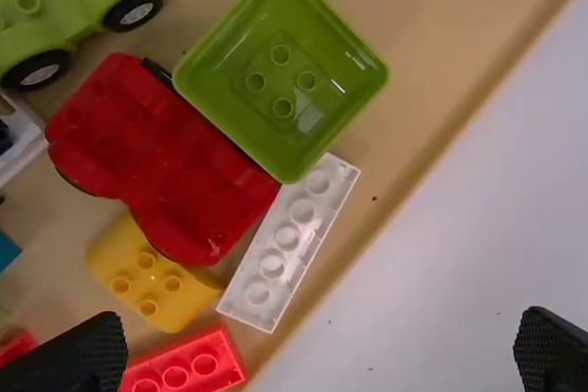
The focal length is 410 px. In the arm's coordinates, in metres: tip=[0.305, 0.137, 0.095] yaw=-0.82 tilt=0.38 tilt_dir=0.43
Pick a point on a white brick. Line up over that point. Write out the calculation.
White brick: at (287, 243)
Where the gripper would land: (294, 230)
Error right in the image ≈ -0.003 m
Error up in the image ≈ -0.006 m
Image right, in the arm's axes = (cos(yaw), sin(yaw)) = (cos(-0.82), sin(-0.82)) = (0.682, -0.731)
Image up, in the arm's axes = (-sin(yaw), cos(yaw)) = (0.731, 0.682)
Move = error right × image right + error up × image up = -0.003 × (0.682, -0.731) + (-0.006) × (0.731, 0.682) = (-0.006, -0.002) m
Target = tip + move = (0.305, 0.137) + (-0.006, -0.002) = (0.299, 0.135) m
Length of the move = √((-0.006)² + (-0.002)²) = 0.006 m
Lined up already (within 0.02 m)? 0.006 < 0.02, so yes
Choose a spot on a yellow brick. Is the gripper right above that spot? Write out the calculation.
Yellow brick: at (149, 278)
Where the gripper would land: (294, 230)
Error right in the image ≈ -0.069 m
Error up in the image ≈ -0.019 m
Image right, in the arm's axes = (cos(yaw), sin(yaw)) = (cos(-0.82), sin(-0.82)) = (0.682, -0.731)
Image up, in the arm's axes = (-sin(yaw), cos(yaw)) = (0.731, 0.682)
Move = error right × image right + error up × image up = -0.069 × (0.682, -0.731) + (-0.019) × (0.731, 0.682) = (-0.061, 0.037) m
Target = tip + move = (0.305, 0.137) + (-0.061, 0.037) = (0.244, 0.174) m
Length of the move = √((-0.061)² + 0.037²) = 0.071 m
Lined up (within 0.02 m)? 0.071 ≥ 0.02, so no
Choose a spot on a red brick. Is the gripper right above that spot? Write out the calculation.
Red brick: at (181, 375)
Where the gripper would land: (294, 230)
Error right in the image ≈ -0.060 m
Error up in the image ≈ -0.077 m
Image right, in the arm's axes = (cos(yaw), sin(yaw)) = (cos(-0.82), sin(-0.82)) = (0.682, -0.731)
Image up, in the arm's axes = (-sin(yaw), cos(yaw)) = (0.731, 0.682)
Move = error right × image right + error up × image up = -0.060 × (0.682, -0.731) + (-0.077) × (0.731, 0.682) = (-0.097, -0.009) m
Target = tip + move = (0.305, 0.137) + (-0.097, -0.009) = (0.208, 0.128) m
Length of the move = √((-0.097)² + (-0.009)²) = 0.097 m
Lined up (within 0.02 m)? 0.097 ≥ 0.02, so no
